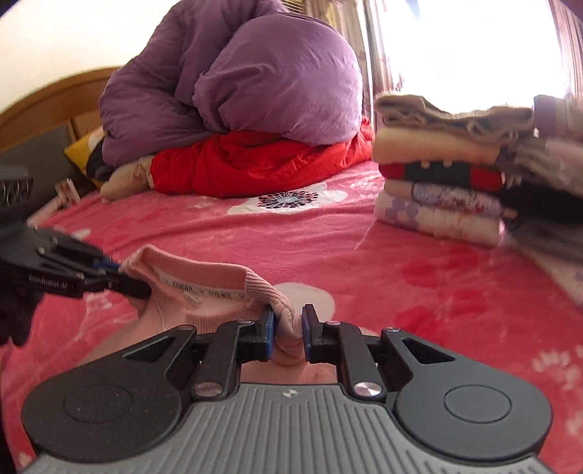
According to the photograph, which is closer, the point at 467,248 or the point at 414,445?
the point at 414,445

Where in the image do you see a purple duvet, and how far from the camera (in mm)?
(232,76), 496 mm

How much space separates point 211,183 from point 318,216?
0.913 ft

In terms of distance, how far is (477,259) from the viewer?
29.1 cm

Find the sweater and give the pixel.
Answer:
(204, 302)

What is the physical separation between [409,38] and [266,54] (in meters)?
1.771

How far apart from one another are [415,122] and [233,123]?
42.7 cm

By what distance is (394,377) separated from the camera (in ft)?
0.232

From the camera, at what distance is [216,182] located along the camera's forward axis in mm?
581

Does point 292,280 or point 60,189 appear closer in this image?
point 292,280

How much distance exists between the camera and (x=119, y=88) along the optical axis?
1.941ft

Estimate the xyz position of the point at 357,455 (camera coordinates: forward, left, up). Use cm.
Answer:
(3.7, -1.2, -3.8)

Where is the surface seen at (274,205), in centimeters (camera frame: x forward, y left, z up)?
(53.1, 2.7, 8.0)

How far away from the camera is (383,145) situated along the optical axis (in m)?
0.336

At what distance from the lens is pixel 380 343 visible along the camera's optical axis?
0.085 meters

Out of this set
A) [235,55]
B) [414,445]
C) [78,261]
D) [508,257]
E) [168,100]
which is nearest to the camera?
[414,445]

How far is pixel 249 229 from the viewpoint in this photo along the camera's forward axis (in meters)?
0.436

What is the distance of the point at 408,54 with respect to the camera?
1.511 m

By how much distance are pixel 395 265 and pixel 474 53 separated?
6.699 ft
